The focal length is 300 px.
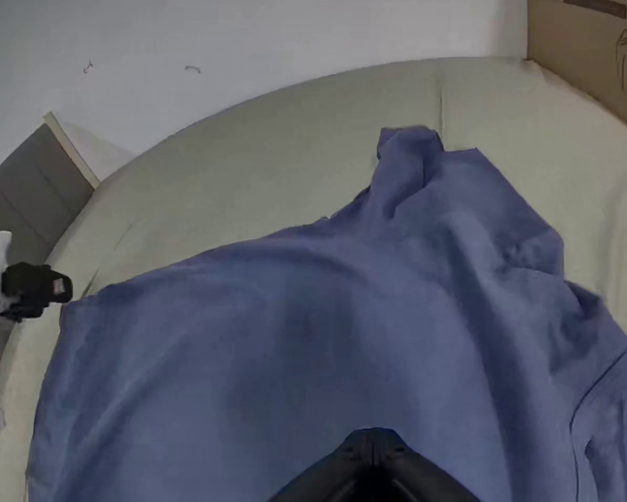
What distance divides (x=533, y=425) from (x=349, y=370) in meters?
0.115

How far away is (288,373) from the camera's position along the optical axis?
0.191 metres

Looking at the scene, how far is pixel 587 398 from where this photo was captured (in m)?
0.101

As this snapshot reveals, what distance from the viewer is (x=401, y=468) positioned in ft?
0.217

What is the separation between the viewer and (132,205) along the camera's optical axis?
1.797ft

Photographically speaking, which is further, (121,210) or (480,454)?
(121,210)

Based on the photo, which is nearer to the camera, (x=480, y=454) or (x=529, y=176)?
(x=480, y=454)

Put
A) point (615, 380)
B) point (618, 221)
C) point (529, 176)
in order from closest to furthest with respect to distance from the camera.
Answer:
point (615, 380) → point (618, 221) → point (529, 176)

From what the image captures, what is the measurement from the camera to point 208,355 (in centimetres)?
22.7

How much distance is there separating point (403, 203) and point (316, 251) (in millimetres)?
84

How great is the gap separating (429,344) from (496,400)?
0.054m

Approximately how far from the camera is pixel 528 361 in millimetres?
129

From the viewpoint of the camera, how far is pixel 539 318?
144 millimetres

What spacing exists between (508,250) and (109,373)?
38.2 cm

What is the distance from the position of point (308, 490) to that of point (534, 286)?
183 mm

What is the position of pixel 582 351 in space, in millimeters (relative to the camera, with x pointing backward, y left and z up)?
(-120, -159, -53)

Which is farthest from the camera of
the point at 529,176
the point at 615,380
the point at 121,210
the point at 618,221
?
the point at 121,210

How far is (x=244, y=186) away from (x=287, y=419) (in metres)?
0.297

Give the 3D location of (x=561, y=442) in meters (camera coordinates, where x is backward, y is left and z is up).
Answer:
(-0.093, -0.125, -0.095)

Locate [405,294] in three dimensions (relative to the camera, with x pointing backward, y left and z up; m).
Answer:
(-0.196, -0.063, -0.029)

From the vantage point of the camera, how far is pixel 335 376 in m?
0.177

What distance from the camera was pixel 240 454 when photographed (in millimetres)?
163

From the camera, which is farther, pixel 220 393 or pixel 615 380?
pixel 220 393
